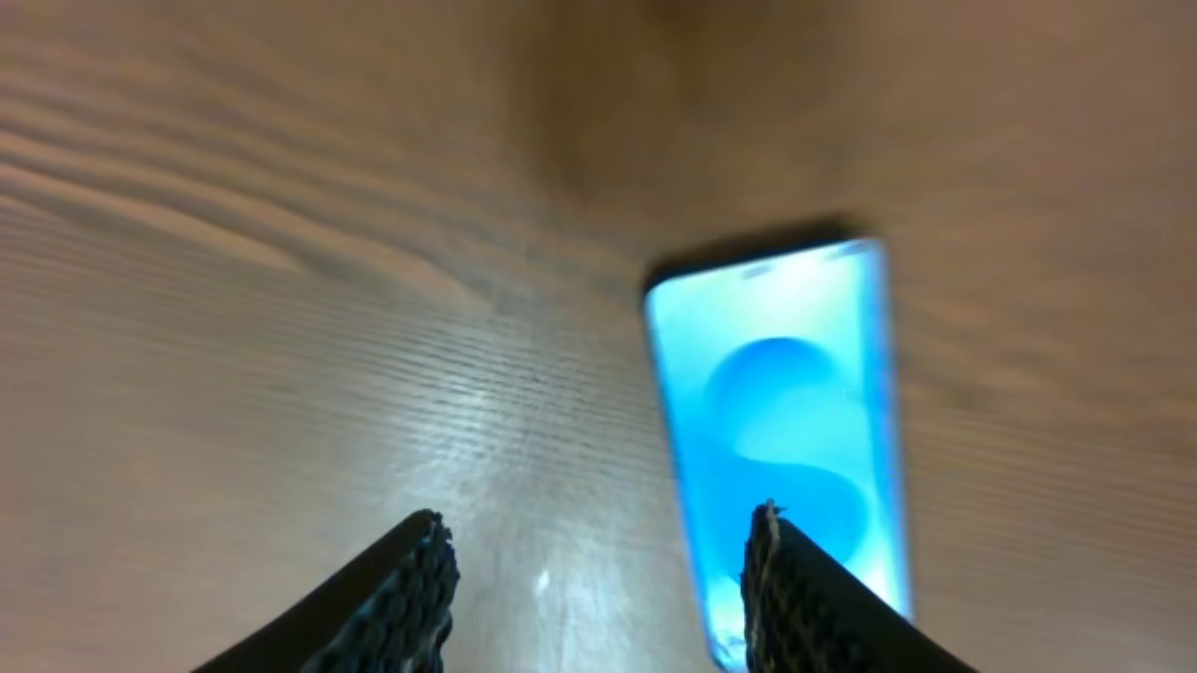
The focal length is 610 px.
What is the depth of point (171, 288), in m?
0.19
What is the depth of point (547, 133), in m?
0.19
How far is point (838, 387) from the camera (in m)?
0.20
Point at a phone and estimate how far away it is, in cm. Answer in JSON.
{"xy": [767, 315], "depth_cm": 19.6}
